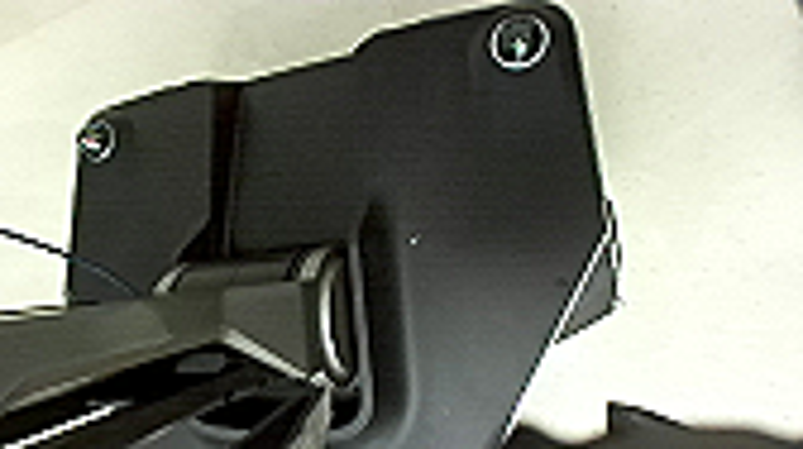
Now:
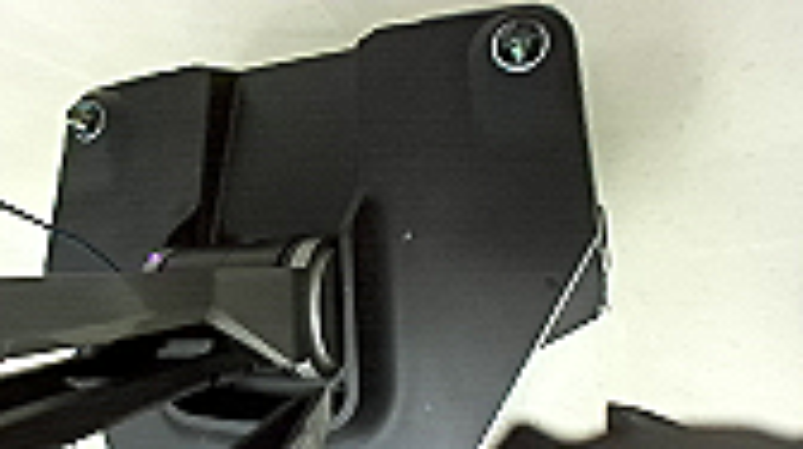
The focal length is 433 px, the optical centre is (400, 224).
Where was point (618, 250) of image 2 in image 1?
[629, 243]
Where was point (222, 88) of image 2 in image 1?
[226, 101]
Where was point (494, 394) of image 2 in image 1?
[509, 395]
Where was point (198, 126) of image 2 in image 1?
[204, 140]
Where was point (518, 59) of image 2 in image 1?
[518, 56]
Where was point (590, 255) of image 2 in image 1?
[599, 253]
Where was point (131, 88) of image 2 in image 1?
[137, 106]
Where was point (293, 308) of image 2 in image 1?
[305, 319]
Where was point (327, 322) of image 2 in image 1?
[339, 332]
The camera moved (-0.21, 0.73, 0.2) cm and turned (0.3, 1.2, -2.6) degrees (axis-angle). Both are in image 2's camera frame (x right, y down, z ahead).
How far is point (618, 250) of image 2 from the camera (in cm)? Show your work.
In image 1: (629, 243)
Lens distortion: small
Without the rotation = (629, 243) rotated by (-0.3, -1.2, 2.6) degrees = (616, 255)
Disparity in y = 255 - 250 = 5 px, too small to triangulate
Depth by eye: about 62.6 cm
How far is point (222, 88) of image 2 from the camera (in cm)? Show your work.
In image 1: (226, 101)
Lens distortion: small
Without the rotation = (226, 101) rotated by (-0.3, -1.2, 2.6) degrees = (221, 94)
Disparity in y = 94 - 88 = 6 px, too small to triangulate
Depth by eye: about 53.7 cm
